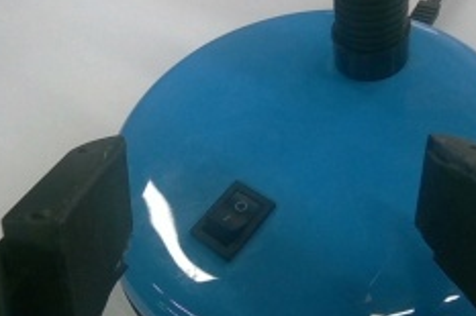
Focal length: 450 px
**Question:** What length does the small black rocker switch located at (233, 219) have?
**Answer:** 2.1 centimetres.

